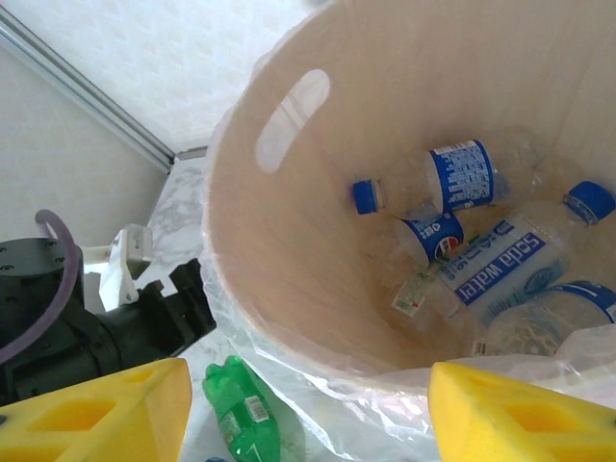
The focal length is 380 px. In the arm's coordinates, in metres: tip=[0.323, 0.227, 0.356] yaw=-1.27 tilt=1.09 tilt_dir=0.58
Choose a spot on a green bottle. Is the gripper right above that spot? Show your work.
Green bottle: at (246, 423)
Where the gripper would land: (369, 406)
Gap right in the picture ≈ -0.227 m
Gap up in the picture ≈ 0.033 m (measured parallel to the ground, though from here the point appears below the landing spot)
Picture right, in the arm's axes = (cos(yaw), sin(yaw)) = (cos(-1.27), sin(-1.27)) = (0.296, -0.955)
Picture up, in the arm's axes = (-sin(yaw), cos(yaw)) = (0.955, 0.296)
Move = gap right * picture right + gap up * picture up = -0.227 * (0.296, -0.955) + 0.033 * (0.955, 0.296) = (-0.036, 0.227) m
Target = tip + move = (0.323, 0.227) + (-0.036, 0.227) = (0.287, 0.454) m
Distance to move = sqrt((-0.036)^2 + 0.227^2) = 0.230 m
Lined up (within 0.02 m)? 0.230 >= 0.02, so no
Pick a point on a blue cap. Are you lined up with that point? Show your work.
Blue cap: at (364, 194)
Where the gripper would land: (369, 406)
Gap right in the picture ≈ -0.036 m
Gap up in the picture ≈ 0.195 m
Picture right, in the arm's axes = (cos(yaw), sin(yaw)) = (cos(-1.27), sin(-1.27)) = (0.296, -0.955)
Picture up, in the arm's axes = (-sin(yaw), cos(yaw)) = (0.955, 0.296)
Move = gap right * picture right + gap up * picture up = -0.036 * (0.296, -0.955) + 0.195 * (0.955, 0.296) = (0.176, 0.092) m
Target = tip + move = (0.323, 0.227) + (0.176, 0.092) = (0.499, 0.319) m
Distance to move = sqrt(0.176^2 + 0.092^2) = 0.199 m
Lined up (within 0.02 m)? 0.199 >= 0.02, so no
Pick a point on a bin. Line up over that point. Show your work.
Bin: at (372, 82)
Where the gripper would land: (369, 406)
Gap right in the picture ≈ 0.003 m
Gap up in the picture ≈ 0.243 m
Picture right, in the arm's axes = (cos(yaw), sin(yaw)) = (cos(-1.27), sin(-1.27)) = (0.296, -0.955)
Picture up, in the arm's axes = (-sin(yaw), cos(yaw)) = (0.955, 0.296)
Move = gap right * picture right + gap up * picture up = 0.003 * (0.296, -0.955) + 0.243 * (0.955, 0.296) = (0.233, 0.069) m
Target = tip + move = (0.323, 0.227) + (0.233, 0.069) = (0.556, 0.296) m
Distance to move = sqrt(0.233^2 + 0.069^2) = 0.243 m
Lined up before moving (within 0.02 m)? 0.243 >= 0.02, so no
